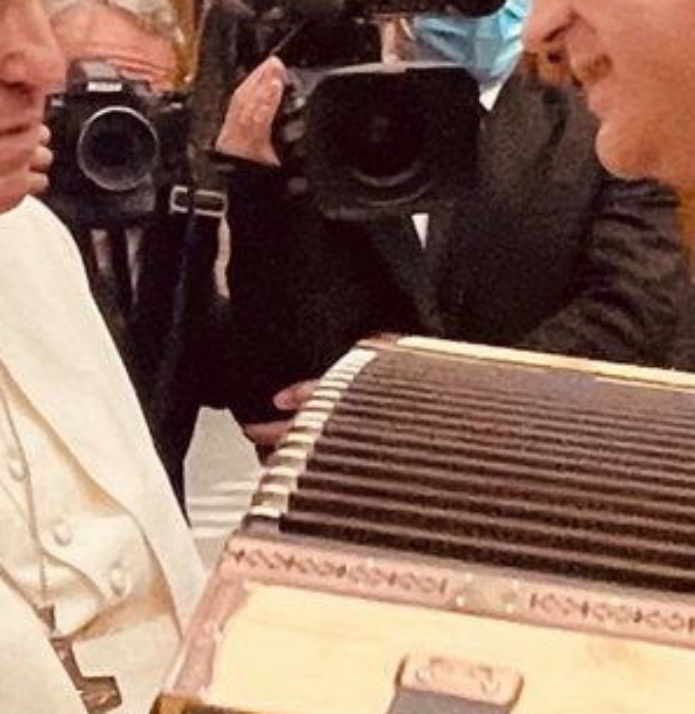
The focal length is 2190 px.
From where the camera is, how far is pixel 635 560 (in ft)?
4.38

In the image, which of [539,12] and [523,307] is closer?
[539,12]

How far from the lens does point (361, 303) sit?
2.76 meters

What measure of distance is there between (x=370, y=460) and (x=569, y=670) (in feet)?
0.79

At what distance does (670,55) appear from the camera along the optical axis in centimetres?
171

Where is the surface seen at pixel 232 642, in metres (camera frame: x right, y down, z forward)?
(-0.07, 0.16, 1.28)

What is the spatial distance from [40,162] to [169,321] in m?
0.73

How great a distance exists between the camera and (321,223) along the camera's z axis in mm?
2677

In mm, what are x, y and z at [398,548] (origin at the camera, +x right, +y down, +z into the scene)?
(32, 117, 1364)

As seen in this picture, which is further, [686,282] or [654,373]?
[686,282]

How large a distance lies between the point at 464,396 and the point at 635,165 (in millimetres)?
330

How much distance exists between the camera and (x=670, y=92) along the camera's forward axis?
1.72m

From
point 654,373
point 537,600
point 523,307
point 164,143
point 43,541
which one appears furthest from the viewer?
point 523,307

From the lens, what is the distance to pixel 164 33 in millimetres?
3160

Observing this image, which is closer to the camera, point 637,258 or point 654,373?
point 654,373

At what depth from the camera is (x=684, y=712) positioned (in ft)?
3.98

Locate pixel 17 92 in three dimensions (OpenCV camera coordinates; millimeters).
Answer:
(-303, -242, 2000)

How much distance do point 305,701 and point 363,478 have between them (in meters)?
0.21

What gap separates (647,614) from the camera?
4.22 ft

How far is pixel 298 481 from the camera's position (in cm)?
141

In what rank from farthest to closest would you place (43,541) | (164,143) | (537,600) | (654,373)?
1. (164,143)
2. (43,541)
3. (654,373)
4. (537,600)

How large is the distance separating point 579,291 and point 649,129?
129 centimetres

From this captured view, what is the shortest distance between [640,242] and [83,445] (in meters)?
1.12
